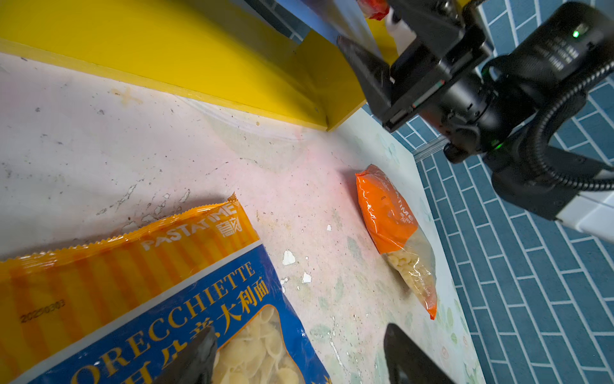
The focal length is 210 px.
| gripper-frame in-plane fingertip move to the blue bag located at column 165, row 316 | 83 millimeters to the left, then 29 millimeters down |
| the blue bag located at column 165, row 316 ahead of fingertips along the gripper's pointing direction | 33 millimeters |
